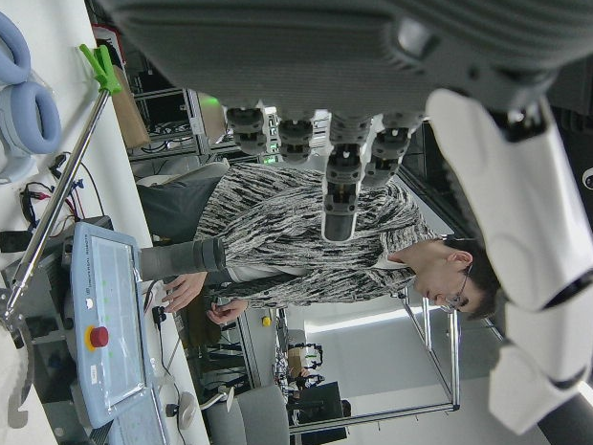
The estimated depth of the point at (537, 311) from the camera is 0.112 metres.
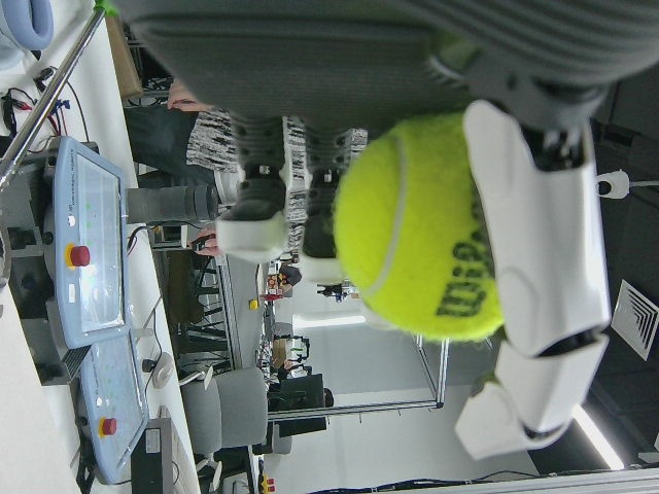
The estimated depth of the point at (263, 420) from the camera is 2.608 metres.
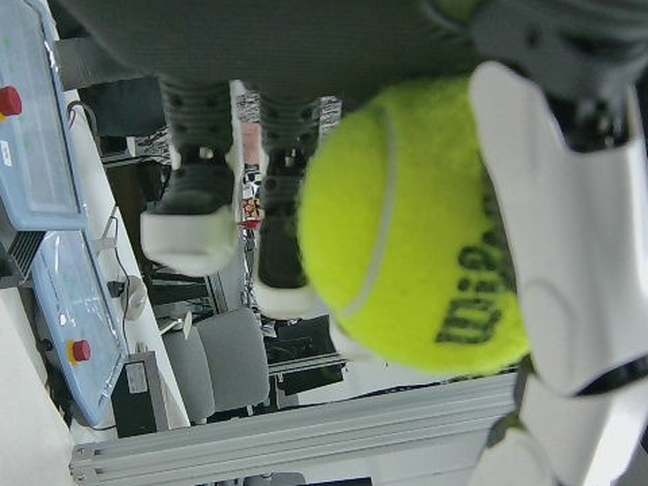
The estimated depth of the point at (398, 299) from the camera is 0.111 metres.
